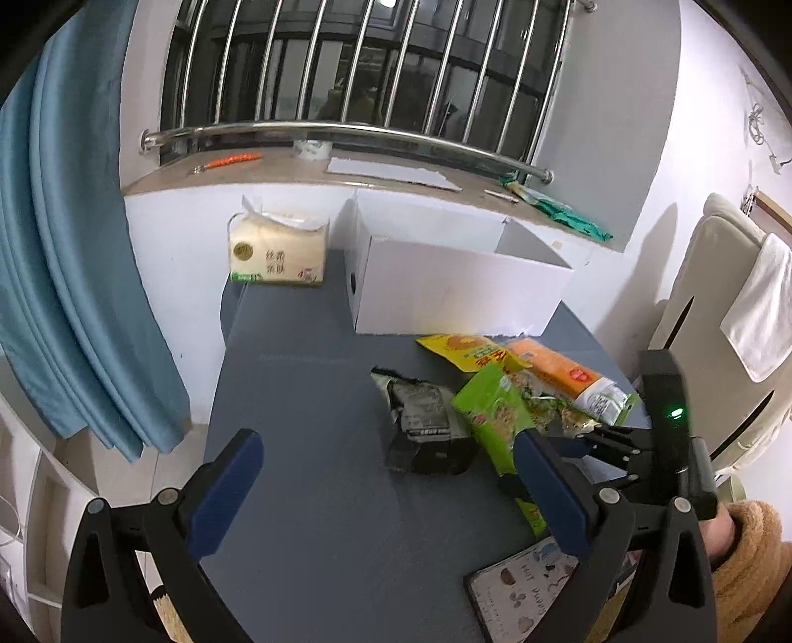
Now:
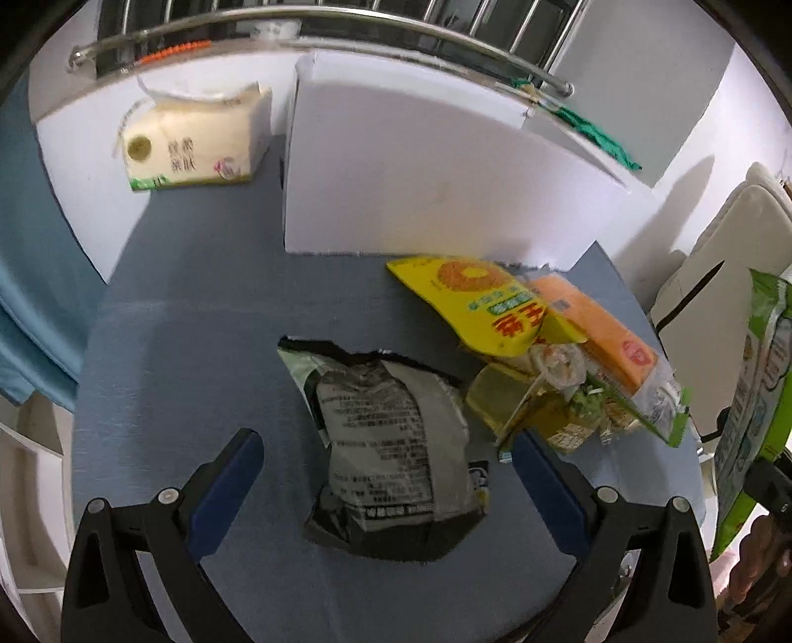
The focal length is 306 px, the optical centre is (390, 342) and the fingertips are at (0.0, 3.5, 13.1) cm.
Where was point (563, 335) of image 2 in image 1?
[517, 365]
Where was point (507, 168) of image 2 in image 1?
[483, 277]
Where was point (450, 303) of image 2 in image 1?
[453, 355]
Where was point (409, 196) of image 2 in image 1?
[428, 299]
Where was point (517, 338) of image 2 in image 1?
[487, 365]
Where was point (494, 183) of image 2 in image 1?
[477, 286]
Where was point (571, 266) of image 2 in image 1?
[542, 332]
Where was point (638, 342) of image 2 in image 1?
[584, 369]
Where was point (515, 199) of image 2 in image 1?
[492, 294]
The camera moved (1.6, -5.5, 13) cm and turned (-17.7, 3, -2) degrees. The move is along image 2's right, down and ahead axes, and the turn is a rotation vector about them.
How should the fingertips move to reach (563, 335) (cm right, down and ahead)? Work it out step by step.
Match in image 1: (517, 365)
Lens distortion: too large to triangulate
Depth: about 14.1 cm
Right of the camera: about 9.0 cm
Down from the camera: about -0.4 cm
From the fingertips = (right, down, depth) - fingertips = (9.0, -0.4, 14.1) - (0.0, 3.5, 13.1) = (9.0, -3.9, 1.0) cm
Would closing now pinch that exact spot? no
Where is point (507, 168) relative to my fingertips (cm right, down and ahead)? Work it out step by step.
Match in image 1: (483, 277)
Lens distortion: too large to triangulate
Depth: about 15.9 cm
Right of the camera: about 7.3 cm
Down from the camera: about -10.9 cm
From the fingertips = (right, down, depth) - fingertips = (7.3, -10.9, 15.9) - (0.0, 3.5, 13.1) = (7.3, -14.4, 2.8) cm
Would closing now pinch that exact spot? no
